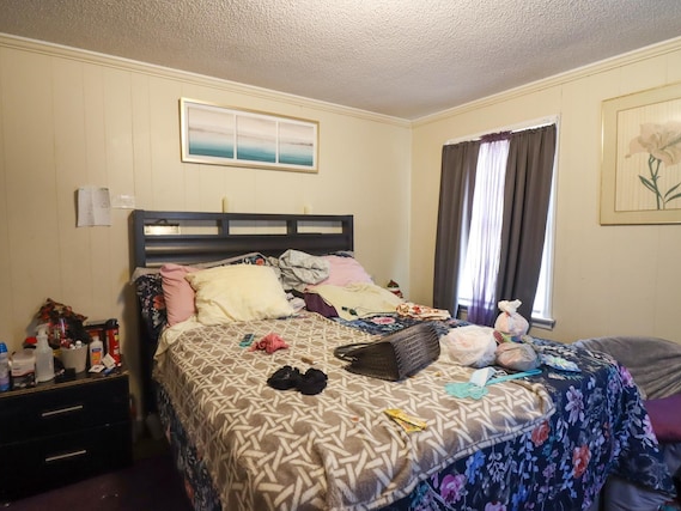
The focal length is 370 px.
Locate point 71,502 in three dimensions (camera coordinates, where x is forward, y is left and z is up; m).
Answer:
(1.76, 1.32, -1.21)

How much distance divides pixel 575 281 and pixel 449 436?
2.06 m

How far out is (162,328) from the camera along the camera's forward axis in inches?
81.8

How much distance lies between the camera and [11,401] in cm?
169

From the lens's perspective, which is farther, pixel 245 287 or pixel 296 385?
pixel 245 287

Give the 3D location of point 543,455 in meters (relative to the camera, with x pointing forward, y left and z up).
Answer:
(1.26, -0.69, -0.68)

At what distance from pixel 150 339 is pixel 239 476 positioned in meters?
1.63

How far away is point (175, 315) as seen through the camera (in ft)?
6.74

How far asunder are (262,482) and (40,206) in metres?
2.21

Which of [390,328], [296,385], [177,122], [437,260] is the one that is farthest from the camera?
[437,260]

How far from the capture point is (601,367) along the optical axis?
1513 millimetres

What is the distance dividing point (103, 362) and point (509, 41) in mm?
2919

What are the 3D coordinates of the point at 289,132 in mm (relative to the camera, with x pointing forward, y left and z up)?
(2979, 425, 1007)

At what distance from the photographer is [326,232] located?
3252 mm

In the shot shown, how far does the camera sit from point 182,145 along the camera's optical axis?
2.53m

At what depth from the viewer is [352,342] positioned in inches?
70.1

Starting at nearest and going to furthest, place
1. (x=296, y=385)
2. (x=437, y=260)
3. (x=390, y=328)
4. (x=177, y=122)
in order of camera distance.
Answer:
(x=296, y=385) → (x=390, y=328) → (x=177, y=122) → (x=437, y=260)

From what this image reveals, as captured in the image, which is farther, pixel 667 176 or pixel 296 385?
pixel 667 176

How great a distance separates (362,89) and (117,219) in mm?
1997

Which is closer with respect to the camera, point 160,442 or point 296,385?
point 296,385

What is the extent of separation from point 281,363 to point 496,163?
242 centimetres

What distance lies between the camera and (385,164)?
359cm

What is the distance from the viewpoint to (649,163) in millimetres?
2224
